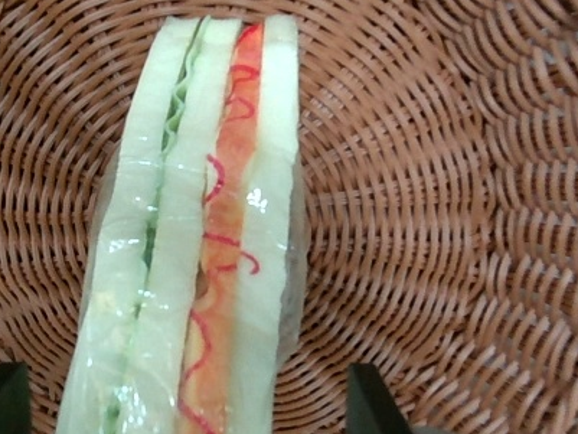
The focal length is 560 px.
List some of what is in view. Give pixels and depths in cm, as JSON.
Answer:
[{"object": "basket", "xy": [476, 130], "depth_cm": 21.8}, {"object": "sandwich", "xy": [202, 260], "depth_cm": 13.9}]

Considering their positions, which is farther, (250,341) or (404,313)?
(404,313)

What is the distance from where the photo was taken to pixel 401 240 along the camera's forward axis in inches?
8.92

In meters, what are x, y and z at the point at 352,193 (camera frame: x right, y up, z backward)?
(0.024, 0.009, -0.221)

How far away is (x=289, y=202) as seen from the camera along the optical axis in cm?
14.9

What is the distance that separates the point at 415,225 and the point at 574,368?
0.233 ft

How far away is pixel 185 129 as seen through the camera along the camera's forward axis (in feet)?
0.505

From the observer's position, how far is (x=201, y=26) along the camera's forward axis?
0.175 m

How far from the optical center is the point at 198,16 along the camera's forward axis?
0.660 ft

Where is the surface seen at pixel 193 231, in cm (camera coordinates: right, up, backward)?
(-2.4, -0.4, -14.1)

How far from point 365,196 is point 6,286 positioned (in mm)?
153

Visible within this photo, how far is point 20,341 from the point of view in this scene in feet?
0.763

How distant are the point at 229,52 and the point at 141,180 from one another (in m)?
0.051

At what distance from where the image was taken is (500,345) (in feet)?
0.730

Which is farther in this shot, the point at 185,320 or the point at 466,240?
the point at 466,240

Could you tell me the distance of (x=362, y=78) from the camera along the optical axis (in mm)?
206

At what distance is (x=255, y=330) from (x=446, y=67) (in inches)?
5.07

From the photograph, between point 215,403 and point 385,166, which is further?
point 385,166
